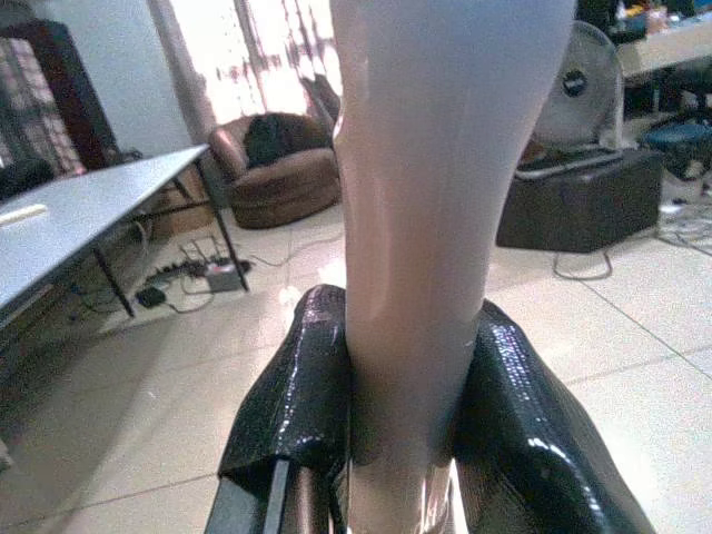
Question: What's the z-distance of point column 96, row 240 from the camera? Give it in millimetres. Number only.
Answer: 895

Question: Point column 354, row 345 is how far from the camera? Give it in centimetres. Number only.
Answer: 6.7

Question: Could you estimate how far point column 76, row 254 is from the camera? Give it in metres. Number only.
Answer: 0.831

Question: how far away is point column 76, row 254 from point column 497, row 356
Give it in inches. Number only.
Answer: 36.9

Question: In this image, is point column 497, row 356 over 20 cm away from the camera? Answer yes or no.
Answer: no

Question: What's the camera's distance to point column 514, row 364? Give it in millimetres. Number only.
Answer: 70

